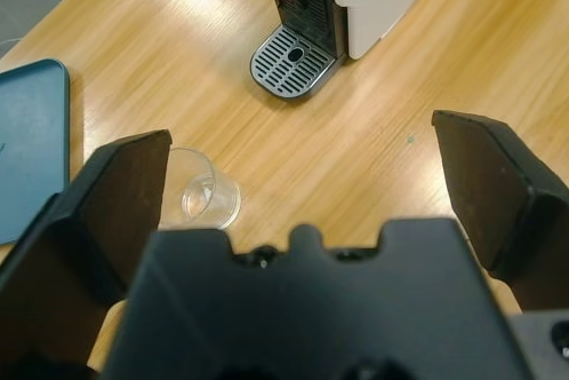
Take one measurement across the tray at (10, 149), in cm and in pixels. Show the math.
Actual size ≈ 23.8 cm
Edge pixels: (1, 244), (19, 67)
Size in the image = √((19 − 1)² + (244 − 67)²) = 178 px
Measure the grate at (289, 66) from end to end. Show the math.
Actual size ≈ 7.3 cm
Edge pixels: (273, 92), (307, 40)
Size in the image = √((307 − 273)² + (92 − 40)²) = 62 px
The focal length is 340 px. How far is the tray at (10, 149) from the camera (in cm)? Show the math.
Distance = focal length × actual size / size in the image = 340 × 23.8 / 178 = 45.5 cm
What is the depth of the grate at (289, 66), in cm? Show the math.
Distance = focal length × actual size / size in the image = 340 × 7.3 / 62 = 40.0 cm
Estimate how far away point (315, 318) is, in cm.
4.5
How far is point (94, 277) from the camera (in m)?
0.08
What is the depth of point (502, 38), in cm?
38.3
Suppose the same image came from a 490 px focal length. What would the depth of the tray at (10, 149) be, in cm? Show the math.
Distance = focal length × actual size / size in the image = 490 × 23.8 / 178 = 65.5 cm
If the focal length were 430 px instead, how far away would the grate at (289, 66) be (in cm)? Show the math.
Distance = focal length × actual size / size in the image = 430 × 7.3 / 62 = 50.6 cm
